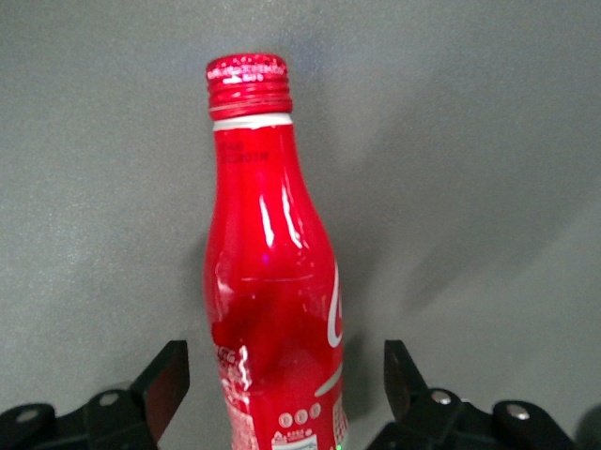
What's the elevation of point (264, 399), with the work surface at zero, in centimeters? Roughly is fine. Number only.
5
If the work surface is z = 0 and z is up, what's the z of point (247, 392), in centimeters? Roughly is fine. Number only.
5
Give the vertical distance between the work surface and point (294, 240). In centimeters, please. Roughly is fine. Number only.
4
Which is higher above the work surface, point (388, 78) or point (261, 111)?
point (261, 111)
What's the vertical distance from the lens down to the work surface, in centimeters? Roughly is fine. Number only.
15
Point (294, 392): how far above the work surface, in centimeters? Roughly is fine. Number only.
5
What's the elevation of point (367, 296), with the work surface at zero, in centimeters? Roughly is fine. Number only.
0
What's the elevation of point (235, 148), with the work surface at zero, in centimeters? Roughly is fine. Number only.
4
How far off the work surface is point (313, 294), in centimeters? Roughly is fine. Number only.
5
